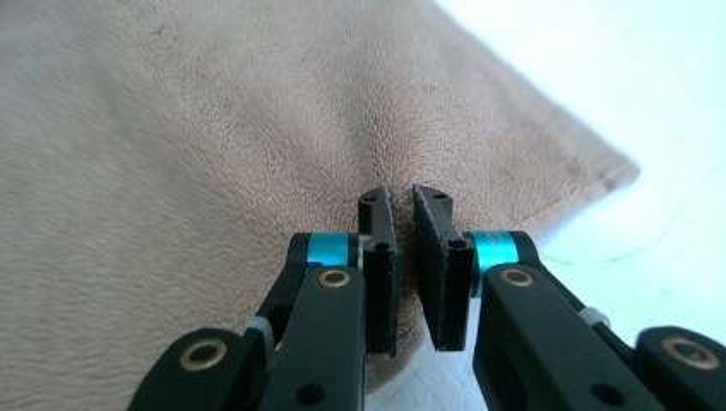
Prompt: Which of the towel near <257, 172> and point <548, 307> is at the greater distance from the camera?
Response: the towel near <257, 172>

Prompt: What's the range from the camera to point <673, 310>?
Response: ~124 mm

Prompt: Is point <653, 113> more distant from the camera than 270 mm? True or false?
Response: false

Prompt: I want to know how far point <624, 91> is from the camera.
Response: ~165 mm

